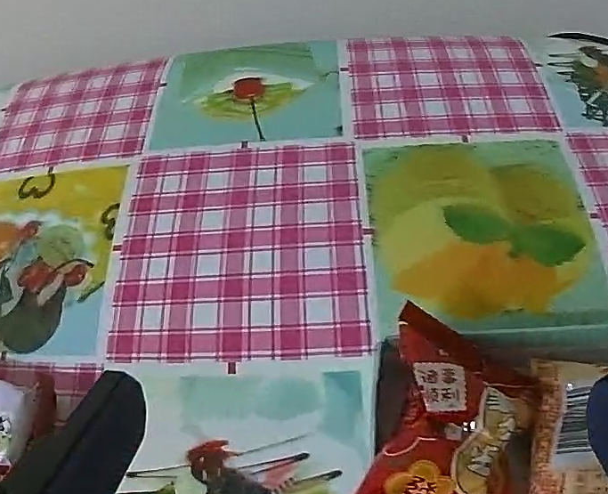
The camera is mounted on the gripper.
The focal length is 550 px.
How far does the camera sit from the spot at column 372, row 171 in centimetres? Answer in JSON.
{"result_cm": 28.4}
How far does the camera sit from the spot at column 101, row 417 in centimetres? Answer in JSON.
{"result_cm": 8.8}
How far does the camera sit from the spot at column 279, row 145 in centimetres? Answer in JSON.
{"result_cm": 30.2}
How far does the camera sit from the spot at column 357, row 309 in centimetres? Answer in JSON.
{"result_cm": 24.2}
How far does the camera sit from the spot at column 323, row 218 in centimetres? Answer in JSON.
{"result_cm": 27.0}
How far does the camera sit from the spot at column 240, row 402 in centimetres? Answer in JSON.
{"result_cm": 22.7}
